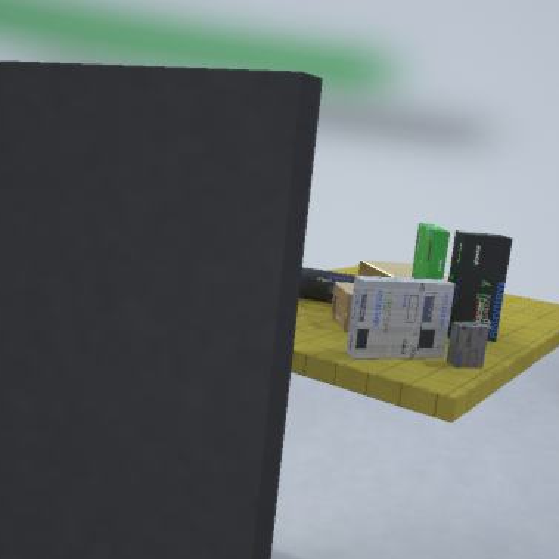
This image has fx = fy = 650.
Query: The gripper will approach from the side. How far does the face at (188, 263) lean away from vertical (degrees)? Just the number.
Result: 0
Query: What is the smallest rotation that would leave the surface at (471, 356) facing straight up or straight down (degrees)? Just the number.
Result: 90
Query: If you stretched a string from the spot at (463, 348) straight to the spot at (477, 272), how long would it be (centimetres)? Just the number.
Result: 17
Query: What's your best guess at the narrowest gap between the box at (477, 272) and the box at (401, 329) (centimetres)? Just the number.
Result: 10
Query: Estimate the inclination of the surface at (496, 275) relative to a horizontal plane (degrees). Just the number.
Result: 90
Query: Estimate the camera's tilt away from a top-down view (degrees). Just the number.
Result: 80
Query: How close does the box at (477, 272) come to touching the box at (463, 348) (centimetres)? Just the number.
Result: 12
